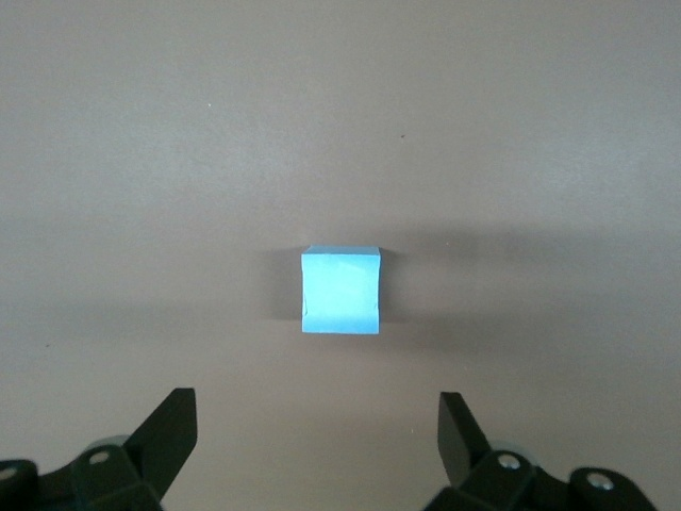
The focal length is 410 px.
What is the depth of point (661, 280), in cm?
36.8
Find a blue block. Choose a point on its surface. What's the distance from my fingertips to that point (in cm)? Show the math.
Where the fingertips would meet: at (317, 416), depth ≈ 16.4 cm
Blue block: at (338, 274), depth ≈ 31.1 cm
Ahead = object depth − fingertip depth = 31.1 − 16.4 = 14.7 cm
Right of the fingertips ≈ 0.7 cm
Down from the fingertips ≈ -5.2 cm
Distance = √(ahead² + right² + down²) = √(14.7² + 0.7² + (-5.2)²) = 15.6 cm
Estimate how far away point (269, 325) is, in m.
0.378
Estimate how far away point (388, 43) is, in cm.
34.1
